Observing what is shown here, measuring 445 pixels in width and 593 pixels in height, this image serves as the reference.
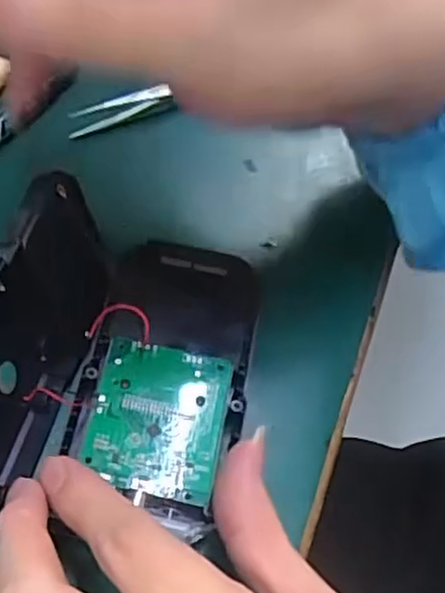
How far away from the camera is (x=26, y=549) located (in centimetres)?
16.8

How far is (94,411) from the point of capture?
23.2 cm

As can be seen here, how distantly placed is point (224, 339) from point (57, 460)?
8.8 centimetres

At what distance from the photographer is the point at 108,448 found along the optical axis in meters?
0.225

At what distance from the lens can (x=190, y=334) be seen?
0.267m

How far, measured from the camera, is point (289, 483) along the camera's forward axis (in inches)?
9.46

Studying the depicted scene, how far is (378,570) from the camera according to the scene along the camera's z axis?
0.379 m

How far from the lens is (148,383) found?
0.798 feet

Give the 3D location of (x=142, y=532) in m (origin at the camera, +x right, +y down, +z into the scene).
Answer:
(-0.020, 0.060, 0.173)

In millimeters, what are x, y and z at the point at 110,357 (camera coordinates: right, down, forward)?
(-39, 21, 245)

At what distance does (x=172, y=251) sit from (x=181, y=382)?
2.25 inches

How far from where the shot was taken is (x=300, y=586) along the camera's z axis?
19.1 cm

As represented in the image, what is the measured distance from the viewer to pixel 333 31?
0.215 metres

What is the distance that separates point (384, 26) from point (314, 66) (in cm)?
2.0

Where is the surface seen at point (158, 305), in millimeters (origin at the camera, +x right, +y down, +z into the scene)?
(-24, 5, 269)
